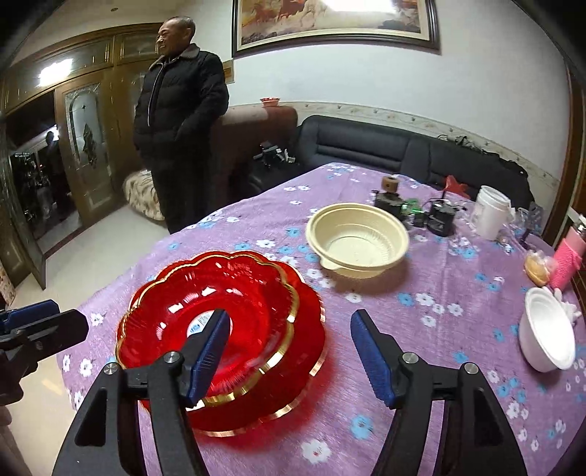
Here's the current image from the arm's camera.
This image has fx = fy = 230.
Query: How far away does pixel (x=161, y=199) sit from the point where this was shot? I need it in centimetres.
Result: 111.7 cm
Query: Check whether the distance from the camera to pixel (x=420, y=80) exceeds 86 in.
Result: no
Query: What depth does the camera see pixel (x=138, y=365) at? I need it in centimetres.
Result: 13.3 cm
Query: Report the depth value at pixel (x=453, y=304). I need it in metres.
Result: 0.245 m
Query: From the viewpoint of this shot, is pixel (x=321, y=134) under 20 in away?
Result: no
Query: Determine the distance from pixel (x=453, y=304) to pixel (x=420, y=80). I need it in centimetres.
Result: 165.4 cm
